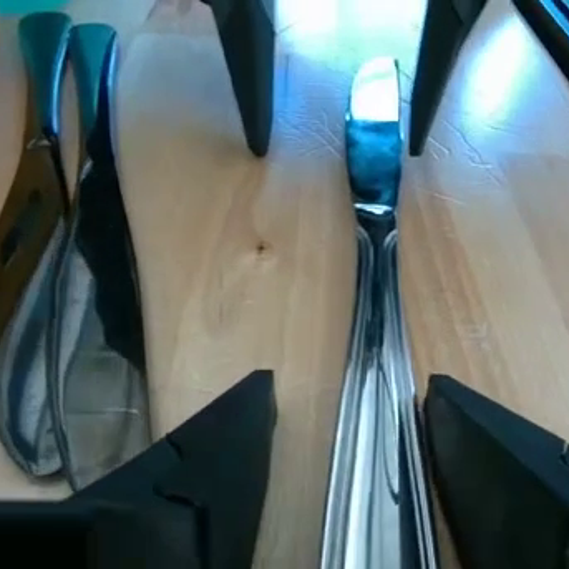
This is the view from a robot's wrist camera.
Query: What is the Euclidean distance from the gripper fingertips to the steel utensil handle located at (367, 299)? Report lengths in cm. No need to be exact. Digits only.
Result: 3
